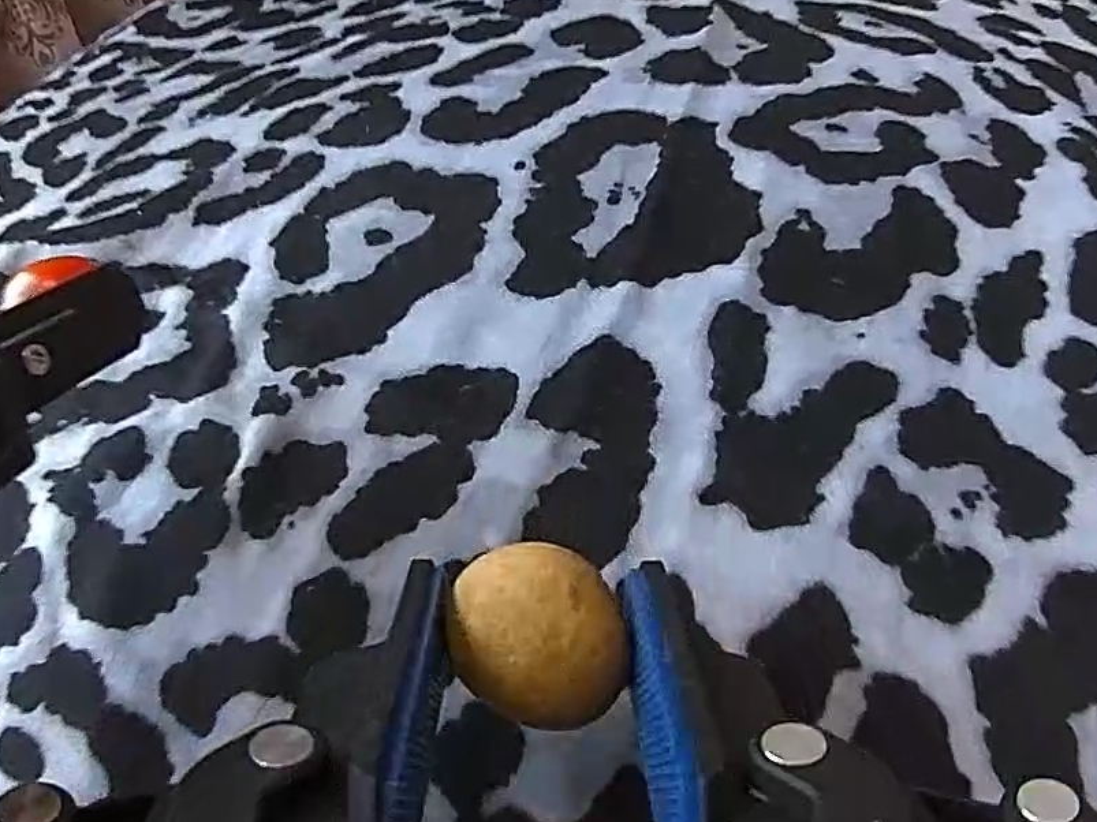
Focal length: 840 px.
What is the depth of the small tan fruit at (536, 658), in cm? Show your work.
True span ~ 2.6 cm
Edge pixels: (536, 542), (536, 727)
Span in the image = 727 - 542 = 185 px
Depth = focal length * true span / span in the image = 840 * 2.6 / 185 = 11.8 cm
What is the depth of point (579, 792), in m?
0.132
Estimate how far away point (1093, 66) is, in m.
0.239
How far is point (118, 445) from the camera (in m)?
0.204
